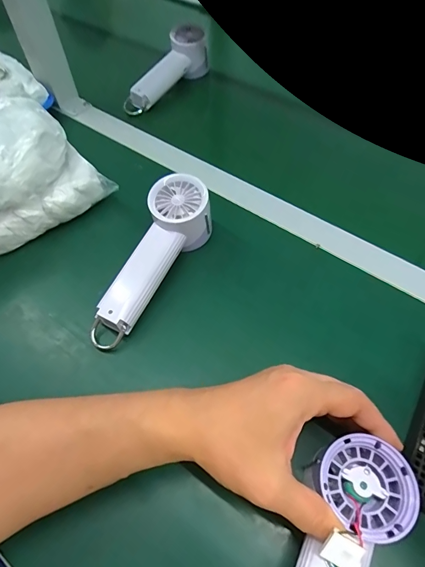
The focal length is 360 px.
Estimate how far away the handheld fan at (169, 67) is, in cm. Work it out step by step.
Edges: (198, 25), (134, 116)
True size ≈ 17.3 cm
Size in pixels = √((198 - 134)² + (116 - 25)²) = 111 px
Depth = focal length × true size / size in pixels = 360 × 17.3 / 111 = 56.1 cm
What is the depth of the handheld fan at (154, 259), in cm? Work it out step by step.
Edges: (190, 175), (109, 350)
True size ≈ 20.4 cm
Size in pixels = √((190 - 109)² + (350 - 175)²) = 193 px
Depth = focal length × true size / size in pixels = 360 × 20.4 / 193 = 38.1 cm
